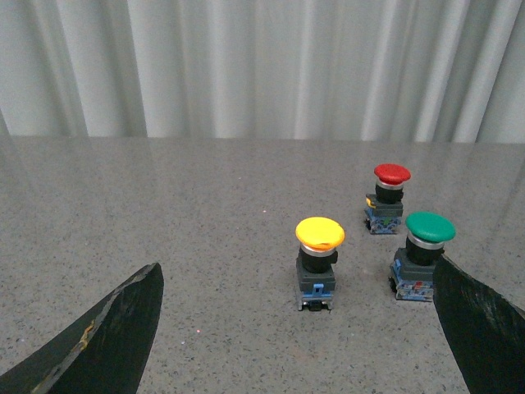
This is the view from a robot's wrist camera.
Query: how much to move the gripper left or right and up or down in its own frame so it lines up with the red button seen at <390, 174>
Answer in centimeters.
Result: 12.8 cm to the right, then 8.2 cm down
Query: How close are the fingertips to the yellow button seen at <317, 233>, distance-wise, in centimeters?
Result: 15.9 cm
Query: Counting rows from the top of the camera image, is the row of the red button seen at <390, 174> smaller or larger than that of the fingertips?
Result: smaller
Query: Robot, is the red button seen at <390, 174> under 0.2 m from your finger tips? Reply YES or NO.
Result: NO
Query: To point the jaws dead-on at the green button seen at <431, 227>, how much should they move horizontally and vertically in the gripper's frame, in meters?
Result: 0.125 m to the right, then 0.081 m down
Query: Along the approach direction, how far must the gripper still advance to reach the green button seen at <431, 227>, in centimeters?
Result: 13.6 cm
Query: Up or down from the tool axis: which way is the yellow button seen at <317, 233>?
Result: down
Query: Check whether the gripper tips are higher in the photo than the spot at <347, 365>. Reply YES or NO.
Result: YES
